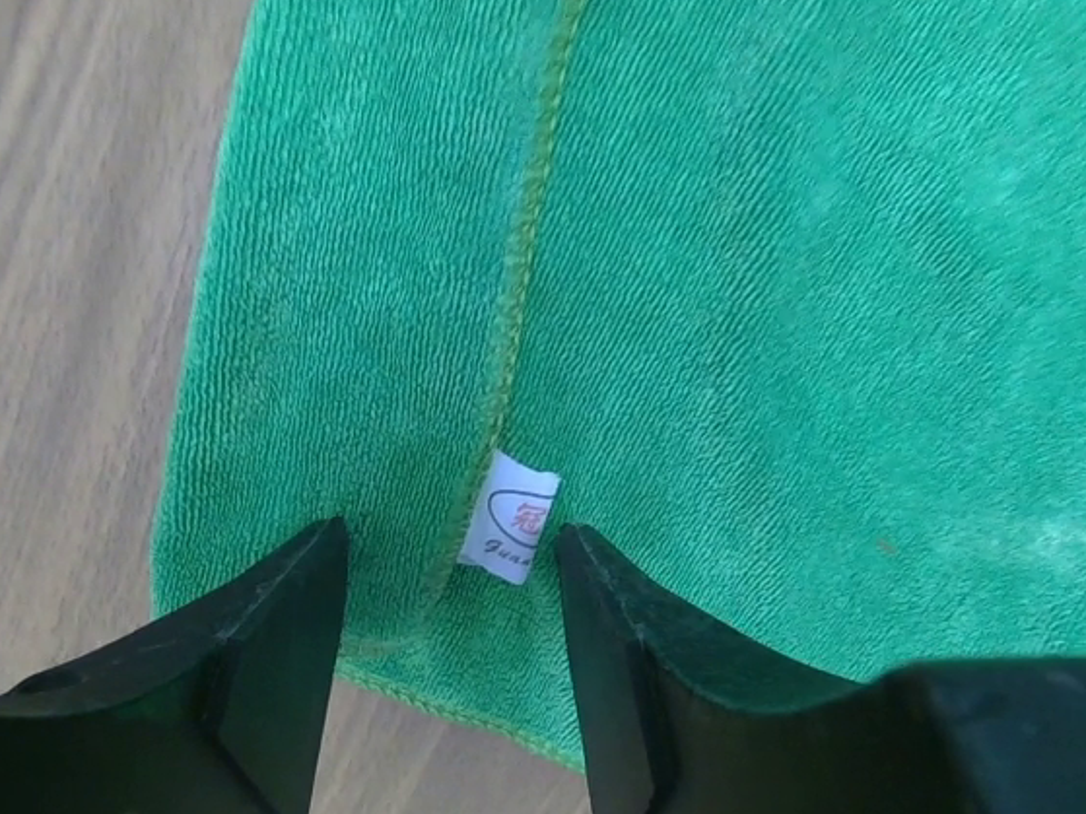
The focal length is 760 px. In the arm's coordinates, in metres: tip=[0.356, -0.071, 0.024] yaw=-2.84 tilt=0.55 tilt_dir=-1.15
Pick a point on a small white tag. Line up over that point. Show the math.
Small white tag: at (517, 494)
Where the gripper would land: (453, 528)
Gap right in the picture ≈ 0.013 m
Gap up in the picture ≈ 0.006 m
Picture right, in the arm's axes = (cos(yaw), sin(yaw)) = (cos(-2.84), sin(-2.84)) = (-0.955, -0.297)
Picture up, in the arm's axes = (-sin(yaw), cos(yaw)) = (0.297, -0.955)
Move = gap right × picture right + gap up × picture up = 0.013 × (-0.955, -0.297) + 0.006 × (0.297, -0.955) = (-0.011, -0.010) m
New position = tip + move = (0.356, -0.071) + (-0.011, -0.010) = (0.345, -0.081) m
Distance to move = √((-0.011)² + (-0.010)²) = 0.015 m
Lined up before the move (within 0.02 m)? 0.015 < 0.02, so yes
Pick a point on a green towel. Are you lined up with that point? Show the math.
Green towel: at (723, 247)
Where the gripper would land: (453, 528)
Gap right in the picture ≈ 0.049 m
Gap up in the picture ≈ 0.054 m
Picture right, in the arm's axes = (cos(yaw), sin(yaw)) = (cos(-2.84), sin(-2.84)) = (-0.955, -0.297)
Picture up, in the arm's axes = (-sin(yaw), cos(yaw)) = (0.297, -0.955)
Move = gap right × picture right + gap up × picture up = 0.049 × (-0.955, -0.297) + 0.054 × (0.297, -0.955) = (-0.031, -0.066) m
New position = tip + move = (0.356, -0.071) + (-0.031, -0.066) = (0.325, -0.137) m
Distance to move = √((-0.031)² + (-0.066)²) = 0.073 m
Lined up (within 0.02 m)? 0.073 ≥ 0.02, so no
